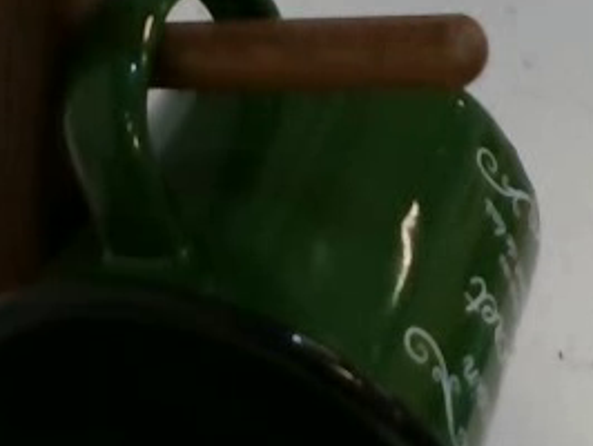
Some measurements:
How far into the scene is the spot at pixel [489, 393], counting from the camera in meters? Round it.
0.22
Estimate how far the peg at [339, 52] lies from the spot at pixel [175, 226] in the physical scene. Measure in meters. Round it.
0.03
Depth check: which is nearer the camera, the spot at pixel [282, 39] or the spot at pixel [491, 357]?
spot at pixel [282, 39]
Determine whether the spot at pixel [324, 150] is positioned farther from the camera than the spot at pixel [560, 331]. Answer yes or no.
no
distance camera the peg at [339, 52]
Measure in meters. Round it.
0.18
